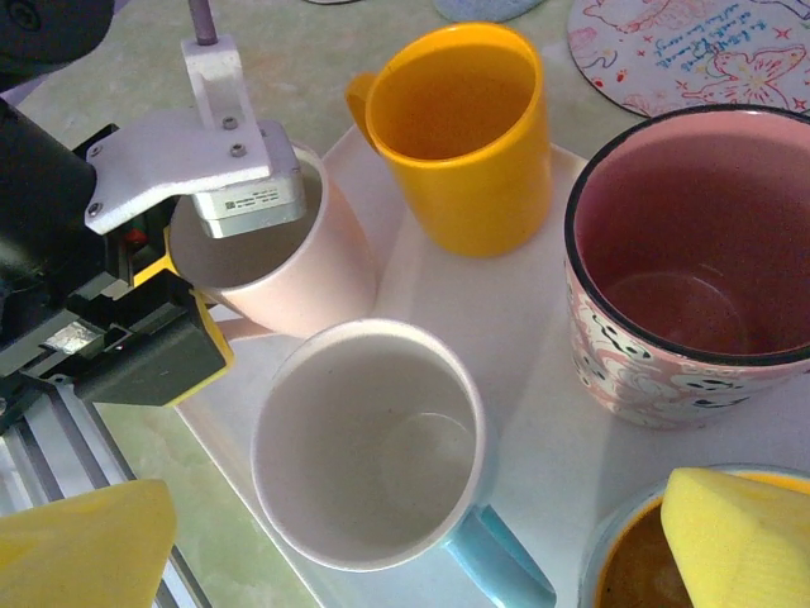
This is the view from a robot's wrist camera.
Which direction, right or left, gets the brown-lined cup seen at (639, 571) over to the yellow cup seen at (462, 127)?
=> Left.
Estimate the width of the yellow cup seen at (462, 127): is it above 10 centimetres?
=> Nope.
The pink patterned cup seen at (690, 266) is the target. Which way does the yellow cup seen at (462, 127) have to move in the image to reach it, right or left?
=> Right.
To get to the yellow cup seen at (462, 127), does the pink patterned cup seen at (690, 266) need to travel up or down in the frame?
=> Up.
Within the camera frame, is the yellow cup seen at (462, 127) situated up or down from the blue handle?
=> Up.
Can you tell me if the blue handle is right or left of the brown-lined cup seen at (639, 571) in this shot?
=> Left.
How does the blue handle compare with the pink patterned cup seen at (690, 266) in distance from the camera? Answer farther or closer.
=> Closer.
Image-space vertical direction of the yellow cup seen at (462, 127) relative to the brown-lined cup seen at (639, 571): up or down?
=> Up.
